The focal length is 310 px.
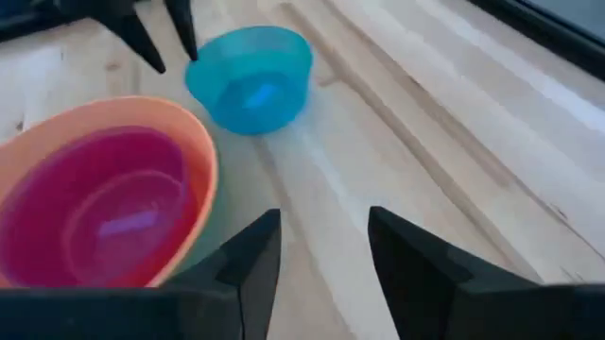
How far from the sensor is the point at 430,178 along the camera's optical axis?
24.0 centimetres

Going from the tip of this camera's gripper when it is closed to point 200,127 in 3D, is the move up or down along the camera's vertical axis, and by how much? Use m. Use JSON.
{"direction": "up", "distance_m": 0.048}

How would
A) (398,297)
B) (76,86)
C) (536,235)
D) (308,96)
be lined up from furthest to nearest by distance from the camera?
1. (76,86)
2. (308,96)
3. (536,235)
4. (398,297)

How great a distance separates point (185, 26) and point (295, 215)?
0.574 ft

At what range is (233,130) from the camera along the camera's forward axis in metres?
0.284

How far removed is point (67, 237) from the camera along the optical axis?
22.1 centimetres

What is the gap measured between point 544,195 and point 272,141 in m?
0.217

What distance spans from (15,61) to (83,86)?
0.140 meters

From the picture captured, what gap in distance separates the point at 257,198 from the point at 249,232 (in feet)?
0.550

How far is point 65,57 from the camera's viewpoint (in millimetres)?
400

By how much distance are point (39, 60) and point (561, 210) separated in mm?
588

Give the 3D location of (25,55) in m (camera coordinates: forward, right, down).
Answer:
(0.412, -0.376, -0.158)

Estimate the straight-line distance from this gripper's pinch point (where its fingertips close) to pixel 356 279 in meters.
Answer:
0.111

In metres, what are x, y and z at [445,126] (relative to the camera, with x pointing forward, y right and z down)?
(0.267, 0.126, -0.040)

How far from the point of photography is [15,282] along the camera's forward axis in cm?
17.4

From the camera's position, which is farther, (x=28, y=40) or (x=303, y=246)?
(x=28, y=40)

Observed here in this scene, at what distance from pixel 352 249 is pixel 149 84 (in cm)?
29.1

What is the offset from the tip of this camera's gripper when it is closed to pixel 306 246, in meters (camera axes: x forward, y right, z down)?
(0.110, -0.007, 0.035)

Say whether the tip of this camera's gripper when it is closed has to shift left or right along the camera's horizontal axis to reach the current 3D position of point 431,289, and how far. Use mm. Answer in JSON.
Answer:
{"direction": "right", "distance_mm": 18}

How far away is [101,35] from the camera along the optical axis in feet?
1.383

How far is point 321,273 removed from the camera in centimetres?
20.8

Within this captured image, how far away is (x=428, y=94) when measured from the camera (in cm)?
29.1

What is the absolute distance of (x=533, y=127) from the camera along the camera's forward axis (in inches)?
10.10

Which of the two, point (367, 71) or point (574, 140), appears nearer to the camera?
point (574, 140)

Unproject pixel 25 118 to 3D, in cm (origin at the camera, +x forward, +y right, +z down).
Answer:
(33.6, -30.7, -5.9)

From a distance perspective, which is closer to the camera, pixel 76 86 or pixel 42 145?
pixel 42 145

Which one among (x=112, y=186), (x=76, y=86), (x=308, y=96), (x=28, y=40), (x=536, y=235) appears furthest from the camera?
(x=28, y=40)
